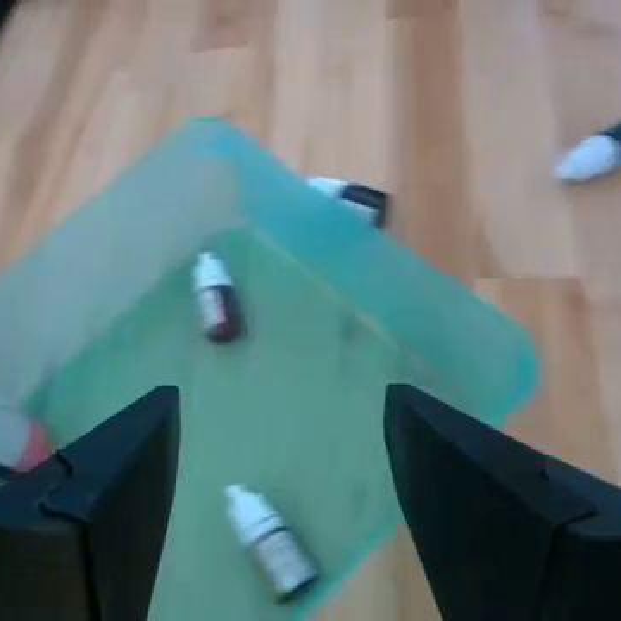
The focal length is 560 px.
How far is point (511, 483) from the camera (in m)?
0.065
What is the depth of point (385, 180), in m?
0.299
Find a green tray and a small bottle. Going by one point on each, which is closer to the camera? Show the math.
Green tray: pixel (464, 328), depth ≈ 19.8 cm
Small bottle: pixel (268, 535), depth ≈ 22.4 cm
Compare the depths: 19.8 < 22.4
Closer to the camera: green tray
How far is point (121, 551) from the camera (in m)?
0.071
